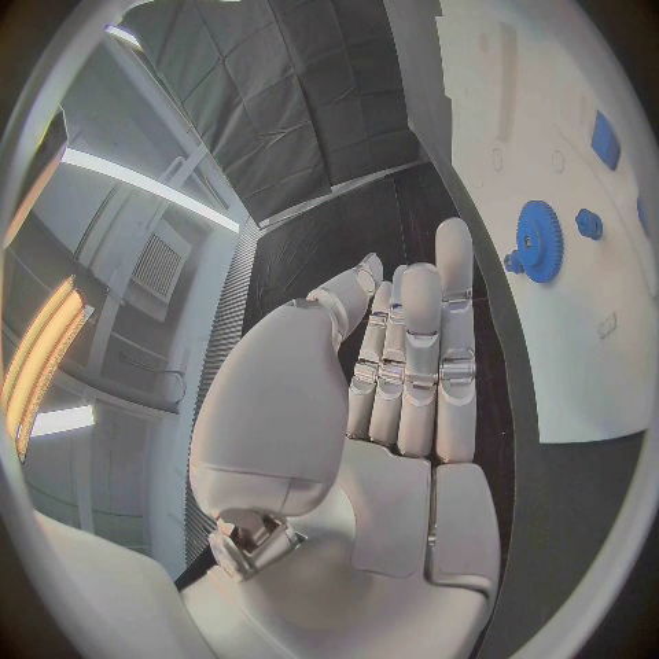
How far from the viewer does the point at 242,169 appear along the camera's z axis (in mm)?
997

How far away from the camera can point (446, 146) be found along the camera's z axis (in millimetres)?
261

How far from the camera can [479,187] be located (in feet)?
0.635

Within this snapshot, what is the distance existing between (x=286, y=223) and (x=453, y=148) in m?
1.394

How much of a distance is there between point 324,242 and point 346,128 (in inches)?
24.01

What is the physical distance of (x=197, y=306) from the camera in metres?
1.710

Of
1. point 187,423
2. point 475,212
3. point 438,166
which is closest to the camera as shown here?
point 475,212

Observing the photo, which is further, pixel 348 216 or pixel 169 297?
pixel 169 297

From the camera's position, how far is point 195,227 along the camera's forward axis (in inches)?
76.55

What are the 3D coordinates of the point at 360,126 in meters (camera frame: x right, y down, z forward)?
(0.168, -1.002, 0.869)

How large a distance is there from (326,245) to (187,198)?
1.383m

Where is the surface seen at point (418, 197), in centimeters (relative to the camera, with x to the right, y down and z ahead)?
(50.6, -64.2, 93.0)

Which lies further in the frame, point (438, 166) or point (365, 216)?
point (365, 216)

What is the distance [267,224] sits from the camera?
1.540 meters

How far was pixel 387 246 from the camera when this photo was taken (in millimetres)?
921

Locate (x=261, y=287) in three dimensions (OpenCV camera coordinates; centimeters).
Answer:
(-52.4, -26.2, 129.8)

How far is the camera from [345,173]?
1.132 metres

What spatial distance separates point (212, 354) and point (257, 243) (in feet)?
2.882

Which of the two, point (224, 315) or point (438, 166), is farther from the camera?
point (224, 315)

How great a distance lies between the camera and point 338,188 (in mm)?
1251

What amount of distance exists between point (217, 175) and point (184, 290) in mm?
1440

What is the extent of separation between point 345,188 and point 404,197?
46.2 centimetres

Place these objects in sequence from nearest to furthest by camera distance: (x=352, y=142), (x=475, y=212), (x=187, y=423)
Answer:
1. (x=475, y=212)
2. (x=352, y=142)
3. (x=187, y=423)
